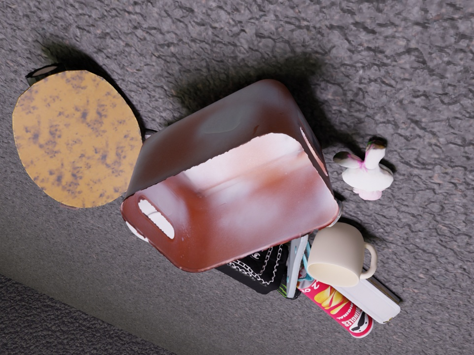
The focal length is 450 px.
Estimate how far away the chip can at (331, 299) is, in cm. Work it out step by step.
Edges: (298, 276), (370, 332)
Real size across the line of sight ≈ 21.3 cm
Apparent size = sqrt((370 - 298)^2 + (332 - 276)^2) = 91 px
Depth = focal length * real size / apparent size = 450 * 21.3 / 91 = 105.3 cm
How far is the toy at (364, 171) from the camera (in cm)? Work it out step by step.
Edges: (346, 151), (368, 200)
Real size across the line of sight ≈ 8.1 cm
Apparent size = sqrt((368 - 346)^2 + (200 - 151)^2) = 54 px
Depth = focal length * real size / apparent size = 450 * 8.1 / 54 = 67.5 cm
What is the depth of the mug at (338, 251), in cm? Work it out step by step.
Edges: (308, 257), (377, 257)
Real size across the line of sight ≈ 12.6 cm
Apparent size = 377 - 308 = 69 px
Depth = focal length * real size / apparent size = 450 * 12.6 / 69 = 82.2 cm
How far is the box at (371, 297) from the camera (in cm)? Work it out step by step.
Edges: (335, 286), (382, 323)
Real size across the line of sight ≈ 12.8 cm
Apparent size = sqrt((382 - 335)^2 + (323 - 286)^2) = 60 px
Depth = focal length * real size / apparent size = 450 * 12.8 / 60 = 96.0 cm
